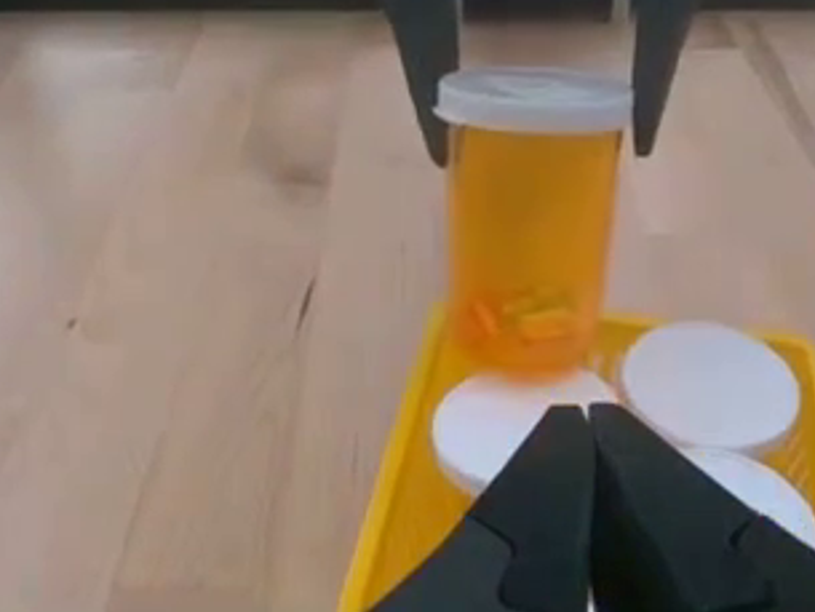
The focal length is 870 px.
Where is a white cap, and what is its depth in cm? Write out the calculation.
Position in the image: (511, 100)
Opposite edges: (439, 100), (631, 100)
Size in the image = 631 - 439 = 192 px
Actual size ≈ 4.3 cm
Distance = focal length × actual size / size in the image = 870 × 4.3 / 192 = 19.5 cm
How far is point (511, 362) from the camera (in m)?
0.216
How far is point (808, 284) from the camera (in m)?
0.361
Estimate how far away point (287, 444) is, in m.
0.287
